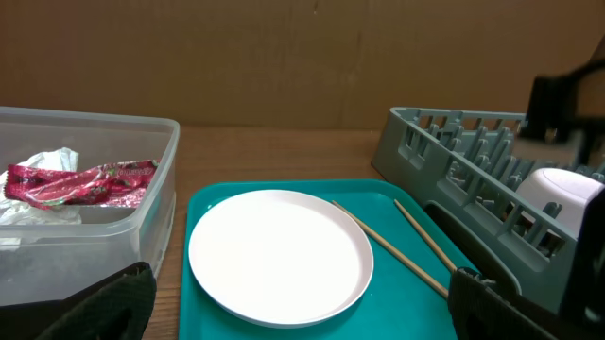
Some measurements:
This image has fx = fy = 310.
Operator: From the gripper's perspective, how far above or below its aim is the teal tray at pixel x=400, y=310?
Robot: Looks like 17.5 centimeters down.
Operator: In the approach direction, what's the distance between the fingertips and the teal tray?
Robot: 13.3 centimeters from the fingertips.
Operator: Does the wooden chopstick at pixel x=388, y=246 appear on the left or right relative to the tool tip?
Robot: Confirmed: right.
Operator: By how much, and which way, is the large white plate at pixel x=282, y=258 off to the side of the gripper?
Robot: Approximately 2.2 centimeters left.
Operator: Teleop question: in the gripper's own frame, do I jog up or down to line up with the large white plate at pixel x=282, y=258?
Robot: Move the gripper down.
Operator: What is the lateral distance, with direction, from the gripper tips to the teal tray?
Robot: 9.3 centimeters right, more or less.
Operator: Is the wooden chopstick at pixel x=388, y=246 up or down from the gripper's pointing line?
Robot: You'd move down.
